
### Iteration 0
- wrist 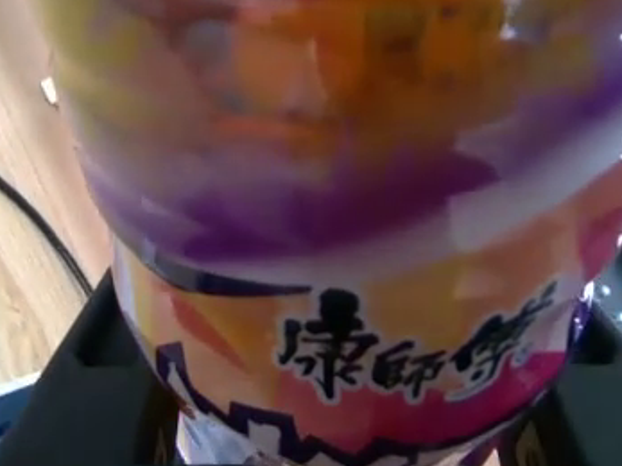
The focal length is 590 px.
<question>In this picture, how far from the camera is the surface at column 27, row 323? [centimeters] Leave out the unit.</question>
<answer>28.4</answer>
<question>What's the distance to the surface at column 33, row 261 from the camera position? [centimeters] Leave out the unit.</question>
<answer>31.3</answer>
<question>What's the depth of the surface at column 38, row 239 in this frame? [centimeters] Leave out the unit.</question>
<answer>32.7</answer>

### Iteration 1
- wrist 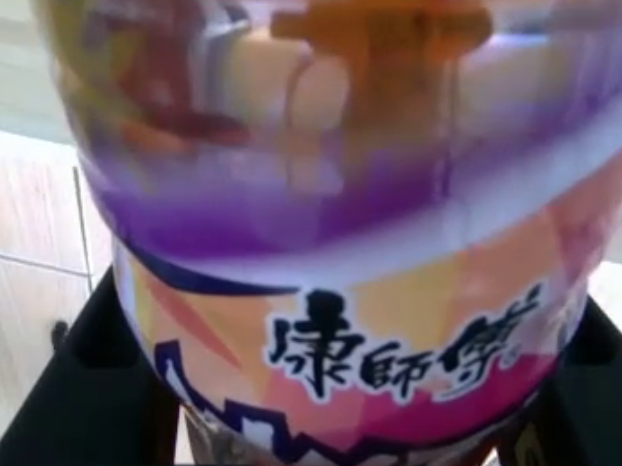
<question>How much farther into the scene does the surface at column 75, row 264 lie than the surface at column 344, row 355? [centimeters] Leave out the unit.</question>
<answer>40.5</answer>
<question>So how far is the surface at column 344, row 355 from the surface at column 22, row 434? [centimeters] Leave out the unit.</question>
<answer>4.2</answer>
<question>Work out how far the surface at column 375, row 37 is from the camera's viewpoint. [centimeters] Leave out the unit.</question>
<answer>4.8</answer>
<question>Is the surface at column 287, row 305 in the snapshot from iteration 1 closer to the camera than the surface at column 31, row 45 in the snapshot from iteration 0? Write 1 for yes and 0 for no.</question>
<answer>1</answer>
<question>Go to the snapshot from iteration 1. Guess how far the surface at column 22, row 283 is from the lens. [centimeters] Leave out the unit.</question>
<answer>50.3</answer>
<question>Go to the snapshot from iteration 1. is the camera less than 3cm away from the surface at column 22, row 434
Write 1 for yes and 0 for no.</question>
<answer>0</answer>
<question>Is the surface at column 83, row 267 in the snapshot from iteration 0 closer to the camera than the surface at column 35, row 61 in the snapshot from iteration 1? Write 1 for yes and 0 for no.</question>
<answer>1</answer>
